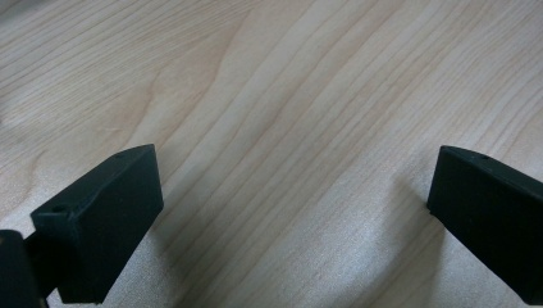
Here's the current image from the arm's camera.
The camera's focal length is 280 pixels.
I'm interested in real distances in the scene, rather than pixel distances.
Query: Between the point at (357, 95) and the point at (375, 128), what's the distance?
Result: 2.0 centimetres
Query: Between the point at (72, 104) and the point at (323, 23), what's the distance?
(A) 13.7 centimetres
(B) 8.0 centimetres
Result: (A)
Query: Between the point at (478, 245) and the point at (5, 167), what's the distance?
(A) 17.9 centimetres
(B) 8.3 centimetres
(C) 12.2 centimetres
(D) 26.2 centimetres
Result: (A)
